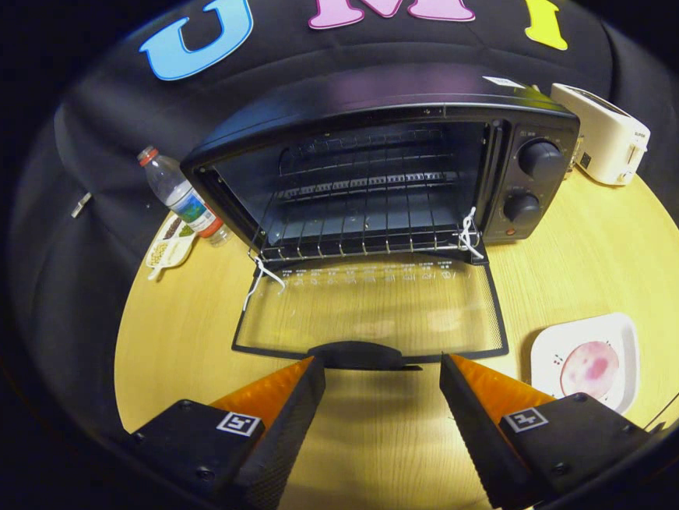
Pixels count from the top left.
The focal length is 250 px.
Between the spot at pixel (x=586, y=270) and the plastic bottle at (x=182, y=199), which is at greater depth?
The plastic bottle at (x=182, y=199) is farther.
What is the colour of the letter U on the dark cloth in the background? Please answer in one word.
Blue
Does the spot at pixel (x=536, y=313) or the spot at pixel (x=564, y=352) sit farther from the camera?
That's the spot at pixel (x=536, y=313).
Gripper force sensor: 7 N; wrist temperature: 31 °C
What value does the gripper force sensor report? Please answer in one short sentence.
The gripper force sensor reports 7 N.
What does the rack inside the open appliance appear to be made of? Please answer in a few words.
Metal wire
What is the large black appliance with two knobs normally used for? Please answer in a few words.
Baking or toasting food
